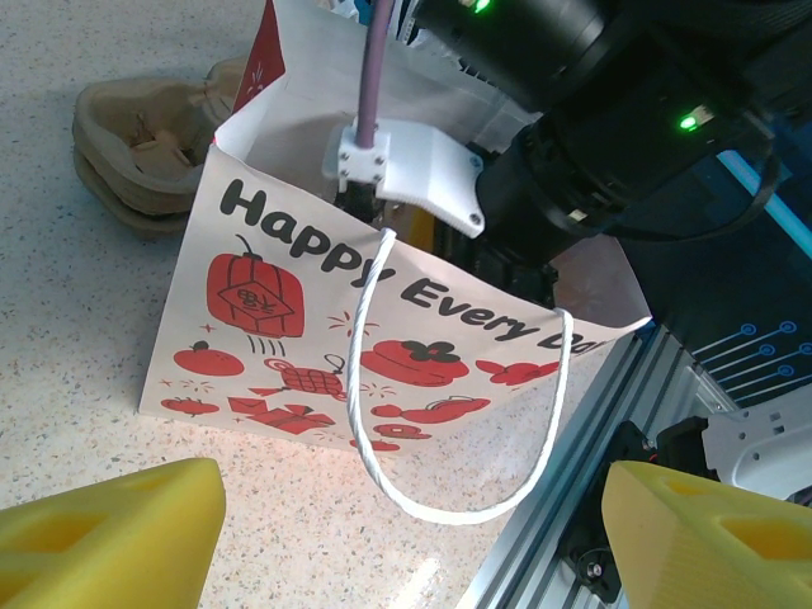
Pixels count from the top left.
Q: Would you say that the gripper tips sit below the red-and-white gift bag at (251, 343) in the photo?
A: Yes.
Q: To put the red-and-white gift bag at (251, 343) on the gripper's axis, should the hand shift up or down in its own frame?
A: Down.
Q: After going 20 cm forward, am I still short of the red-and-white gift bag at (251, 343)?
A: No.
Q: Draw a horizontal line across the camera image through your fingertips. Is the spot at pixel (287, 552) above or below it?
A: Below.
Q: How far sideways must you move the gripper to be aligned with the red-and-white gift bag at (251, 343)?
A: Left by 8.4 cm.
